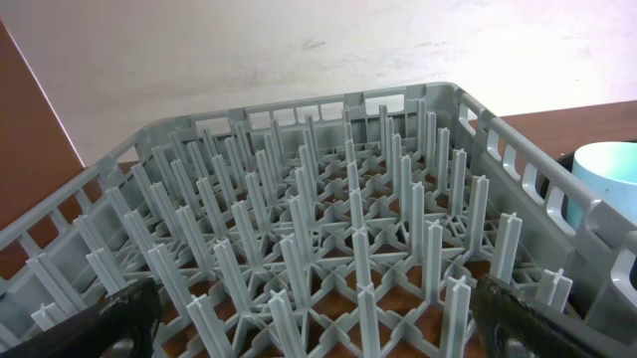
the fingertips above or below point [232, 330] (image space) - above
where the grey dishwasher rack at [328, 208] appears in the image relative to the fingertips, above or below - above
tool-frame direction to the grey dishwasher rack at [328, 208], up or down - down
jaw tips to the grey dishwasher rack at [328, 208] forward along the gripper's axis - 27 cm
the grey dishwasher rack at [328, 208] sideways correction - right 1 cm
